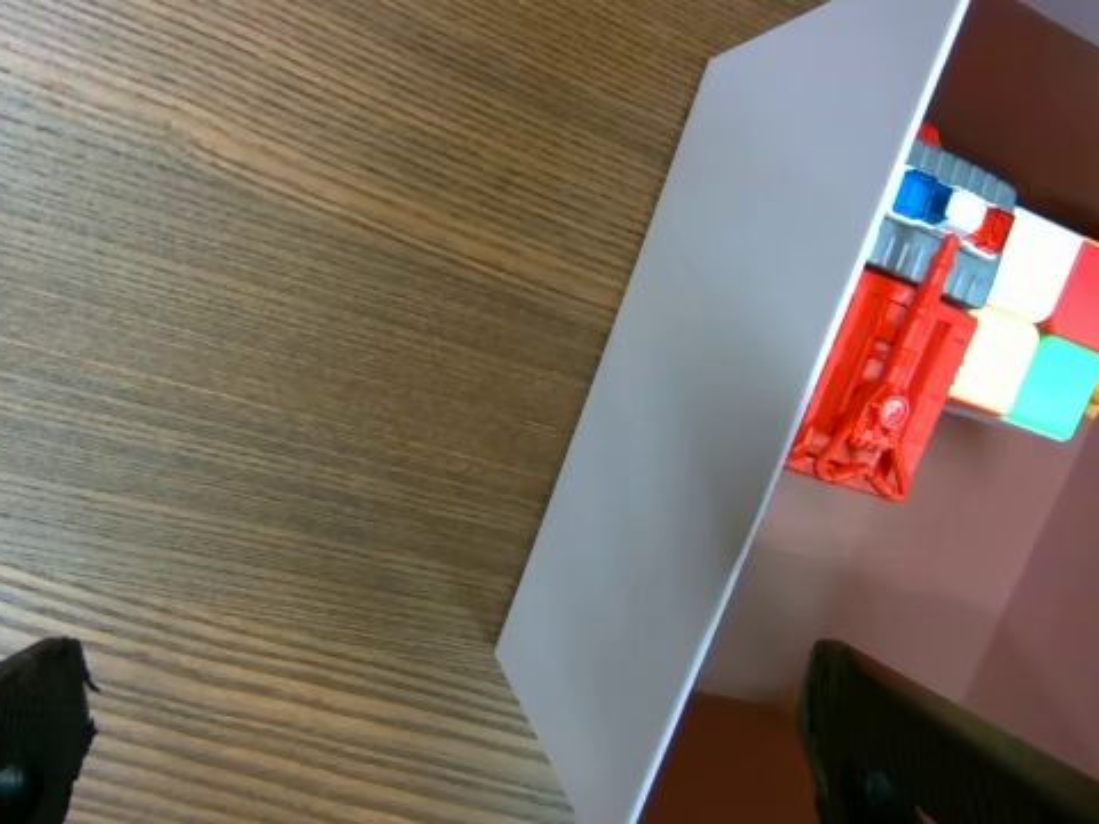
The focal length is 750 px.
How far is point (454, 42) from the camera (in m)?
0.200
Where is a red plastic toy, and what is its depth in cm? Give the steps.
Pixel: (900, 342)
Endpoints: (844, 483), (945, 235)
Size in the image = √((945 - 844)² + (483 - 235)²) = 268 px
Actual size ≈ 5.7 cm
Distance from the camera = focal length · actual size / size in the image = 750 · 5.7 / 268 = 16.0 cm
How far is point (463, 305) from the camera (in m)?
0.215
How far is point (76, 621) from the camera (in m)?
0.212
